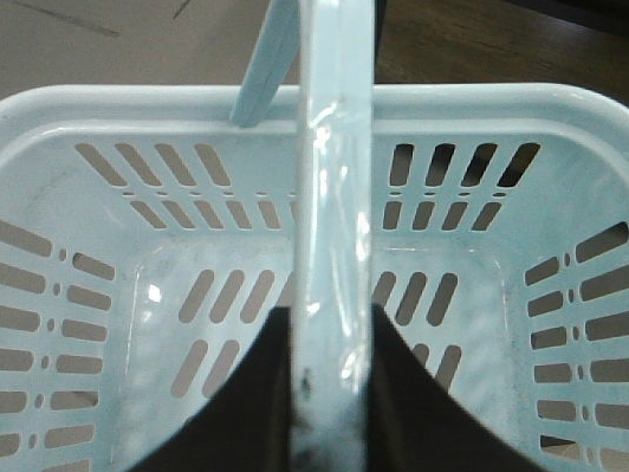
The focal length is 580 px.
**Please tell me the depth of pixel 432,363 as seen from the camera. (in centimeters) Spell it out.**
thirty-two centimetres

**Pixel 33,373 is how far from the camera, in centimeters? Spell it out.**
twenty-seven centimetres

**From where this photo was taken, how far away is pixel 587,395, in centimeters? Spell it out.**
twenty-five centimetres

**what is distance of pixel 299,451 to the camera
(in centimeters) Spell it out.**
nine centimetres

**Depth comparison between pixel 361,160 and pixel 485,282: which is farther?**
pixel 485,282

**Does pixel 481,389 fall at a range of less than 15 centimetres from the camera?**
no

